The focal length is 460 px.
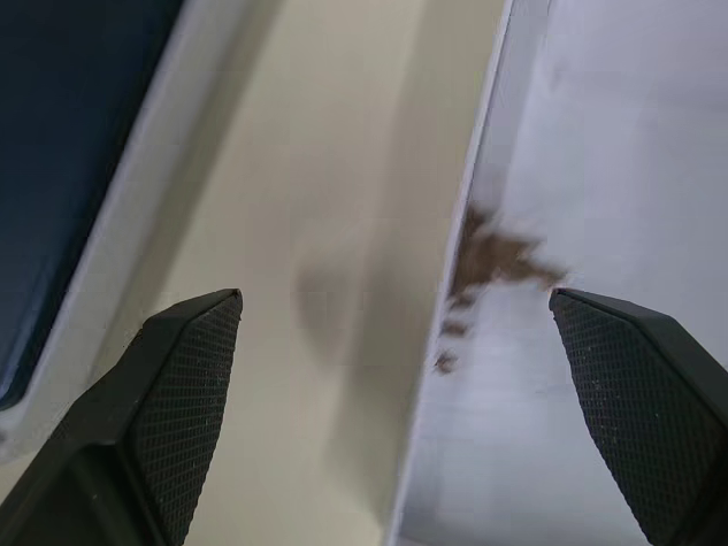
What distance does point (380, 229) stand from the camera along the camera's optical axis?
13.7 centimetres

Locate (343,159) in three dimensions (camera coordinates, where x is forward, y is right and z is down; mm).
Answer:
(141, -6, -35)

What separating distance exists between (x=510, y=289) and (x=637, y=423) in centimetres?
6.2

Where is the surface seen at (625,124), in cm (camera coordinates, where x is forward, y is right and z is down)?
(13.1, 7.5, -4.3)

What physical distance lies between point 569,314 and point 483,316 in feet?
0.115

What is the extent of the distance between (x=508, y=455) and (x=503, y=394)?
1.7 cm

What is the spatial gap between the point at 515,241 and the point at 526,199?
0.013 m

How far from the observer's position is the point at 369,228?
13.7cm

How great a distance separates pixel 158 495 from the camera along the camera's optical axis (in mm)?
61

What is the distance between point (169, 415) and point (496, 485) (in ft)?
0.315

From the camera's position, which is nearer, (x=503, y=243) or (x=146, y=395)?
(x=146, y=395)

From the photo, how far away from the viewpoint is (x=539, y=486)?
0.402 feet

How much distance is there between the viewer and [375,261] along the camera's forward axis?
0.446ft

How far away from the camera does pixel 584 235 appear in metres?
0.130

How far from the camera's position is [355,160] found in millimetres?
140

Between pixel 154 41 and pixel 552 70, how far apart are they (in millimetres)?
114

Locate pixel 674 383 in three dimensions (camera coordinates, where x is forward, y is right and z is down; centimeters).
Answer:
(6.6, 4.5, 1.6)

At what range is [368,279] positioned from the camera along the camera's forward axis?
136 millimetres

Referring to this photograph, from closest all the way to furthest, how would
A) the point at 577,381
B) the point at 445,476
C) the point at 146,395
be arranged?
the point at 146,395 → the point at 577,381 → the point at 445,476

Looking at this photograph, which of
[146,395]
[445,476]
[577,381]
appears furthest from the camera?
[445,476]

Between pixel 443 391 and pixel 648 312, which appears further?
pixel 443 391

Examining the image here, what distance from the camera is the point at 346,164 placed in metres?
0.140
